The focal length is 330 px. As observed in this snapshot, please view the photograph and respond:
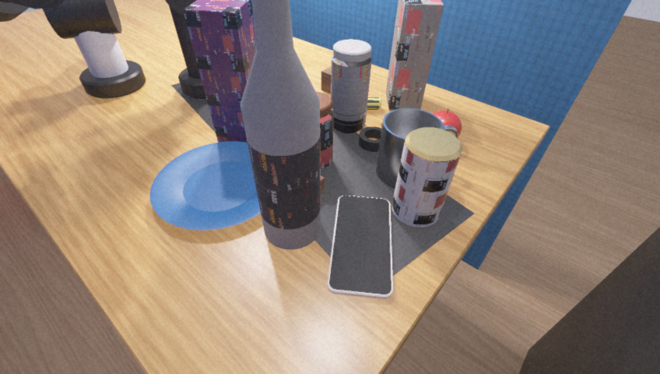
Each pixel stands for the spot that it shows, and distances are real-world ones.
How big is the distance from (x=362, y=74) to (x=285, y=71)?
279 millimetres

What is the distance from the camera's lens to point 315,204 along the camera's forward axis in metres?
0.393

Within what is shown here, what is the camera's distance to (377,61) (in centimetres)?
103.6

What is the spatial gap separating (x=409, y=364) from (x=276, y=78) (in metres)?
0.968

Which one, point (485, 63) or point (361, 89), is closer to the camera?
point (361, 89)

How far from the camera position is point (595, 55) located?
684 mm

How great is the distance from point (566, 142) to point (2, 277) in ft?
8.401

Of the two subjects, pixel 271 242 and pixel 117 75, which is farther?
pixel 117 75

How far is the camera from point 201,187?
498mm

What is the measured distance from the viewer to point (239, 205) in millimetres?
472

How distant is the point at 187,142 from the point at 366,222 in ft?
1.153

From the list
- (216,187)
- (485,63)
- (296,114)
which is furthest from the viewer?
(485,63)

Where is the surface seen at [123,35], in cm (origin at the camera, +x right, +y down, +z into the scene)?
(-59.3, -43.4, 95.8)

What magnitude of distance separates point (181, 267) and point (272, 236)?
4.49 inches

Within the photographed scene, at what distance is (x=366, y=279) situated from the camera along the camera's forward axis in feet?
1.262

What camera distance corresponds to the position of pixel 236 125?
0.549 metres

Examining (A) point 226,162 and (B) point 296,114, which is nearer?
(B) point 296,114

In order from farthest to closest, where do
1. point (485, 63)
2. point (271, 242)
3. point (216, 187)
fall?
1. point (485, 63)
2. point (216, 187)
3. point (271, 242)

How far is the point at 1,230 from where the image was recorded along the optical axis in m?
1.318

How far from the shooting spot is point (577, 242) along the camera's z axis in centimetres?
131.3

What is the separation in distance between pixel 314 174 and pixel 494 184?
0.316 meters

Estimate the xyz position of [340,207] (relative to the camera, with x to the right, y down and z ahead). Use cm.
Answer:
(1.5, 2.9, 46.6)

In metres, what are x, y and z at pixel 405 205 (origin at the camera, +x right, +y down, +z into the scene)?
(0.097, 0.024, 0.431)
